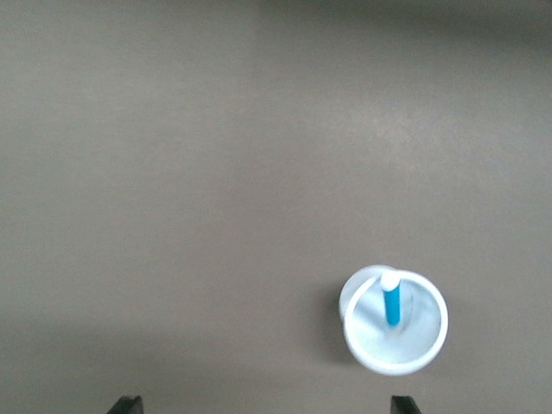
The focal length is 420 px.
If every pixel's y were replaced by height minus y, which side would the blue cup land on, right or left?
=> right
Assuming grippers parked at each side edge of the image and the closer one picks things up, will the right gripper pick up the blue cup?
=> yes
